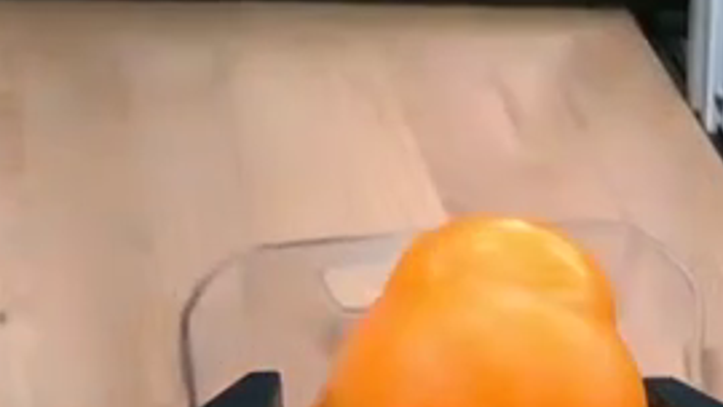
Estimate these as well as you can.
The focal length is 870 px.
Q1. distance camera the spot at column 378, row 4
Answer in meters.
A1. approximately 0.502 m

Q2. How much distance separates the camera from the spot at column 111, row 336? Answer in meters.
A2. approximately 0.336 m

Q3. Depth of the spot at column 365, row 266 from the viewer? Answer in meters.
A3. approximately 0.384 m

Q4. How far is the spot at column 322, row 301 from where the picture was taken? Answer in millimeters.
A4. approximately 366 mm

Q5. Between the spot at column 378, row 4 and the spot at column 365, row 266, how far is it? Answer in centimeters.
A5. approximately 18.4 cm

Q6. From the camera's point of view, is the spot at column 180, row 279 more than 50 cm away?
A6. no

